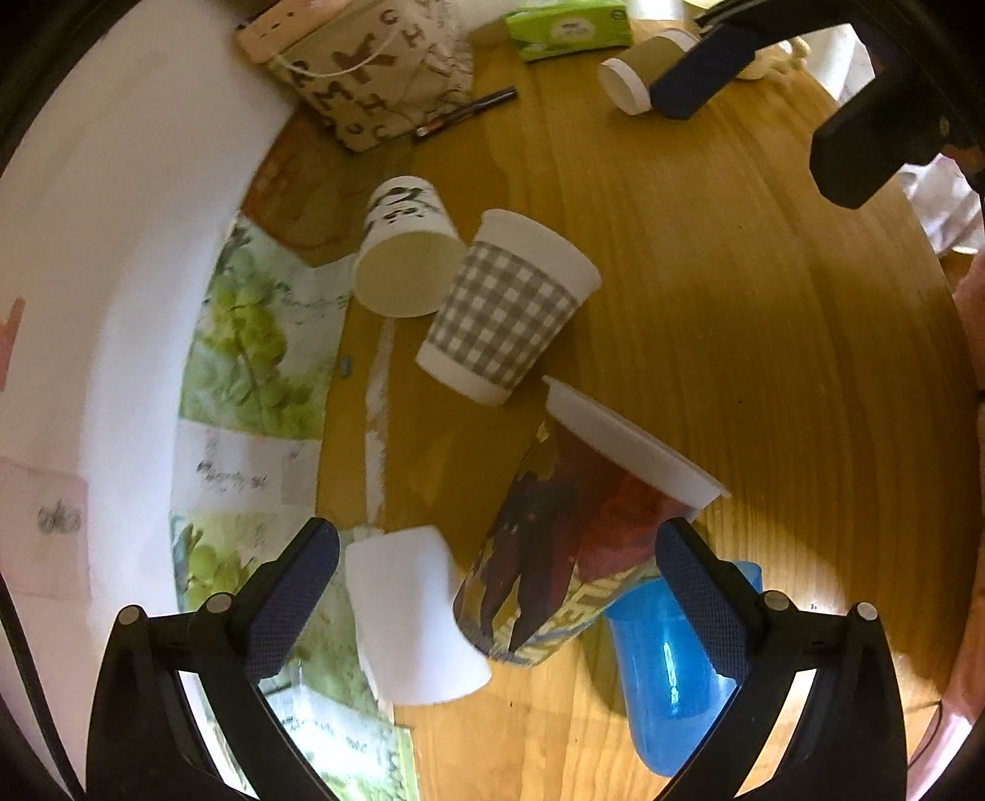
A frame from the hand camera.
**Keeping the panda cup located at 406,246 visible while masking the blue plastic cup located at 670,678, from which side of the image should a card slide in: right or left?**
Right.

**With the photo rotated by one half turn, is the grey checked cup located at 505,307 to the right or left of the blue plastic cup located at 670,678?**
Right.

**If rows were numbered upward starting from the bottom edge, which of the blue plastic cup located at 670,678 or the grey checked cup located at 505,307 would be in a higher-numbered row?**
The grey checked cup.

